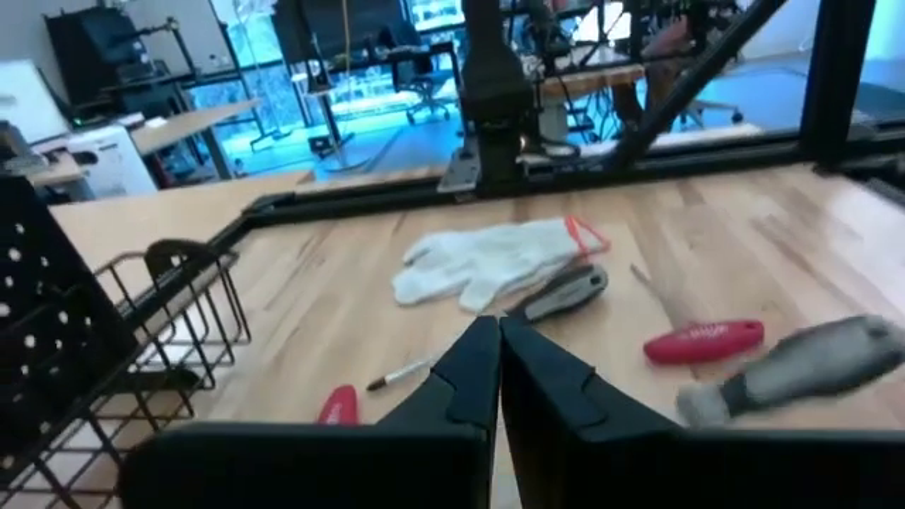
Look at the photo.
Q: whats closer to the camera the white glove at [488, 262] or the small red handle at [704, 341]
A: the small red handle
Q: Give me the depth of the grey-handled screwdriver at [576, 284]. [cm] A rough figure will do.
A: roughly 35 cm
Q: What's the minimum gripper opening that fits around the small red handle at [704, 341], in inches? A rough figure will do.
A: roughly 1 in
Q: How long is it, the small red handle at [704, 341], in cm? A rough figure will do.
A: roughly 7 cm
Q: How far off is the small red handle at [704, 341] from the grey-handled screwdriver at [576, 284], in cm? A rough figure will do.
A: roughly 10 cm
